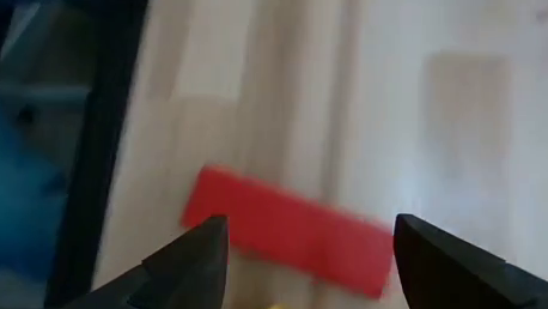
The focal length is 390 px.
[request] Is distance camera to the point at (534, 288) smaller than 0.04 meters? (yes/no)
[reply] No
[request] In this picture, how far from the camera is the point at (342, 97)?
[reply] Maybe 0.184 meters.
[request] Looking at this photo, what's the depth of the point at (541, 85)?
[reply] Depth: 0.179 meters.
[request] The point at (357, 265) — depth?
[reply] The depth is 0.155 meters.
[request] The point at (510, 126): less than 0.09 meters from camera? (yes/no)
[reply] No
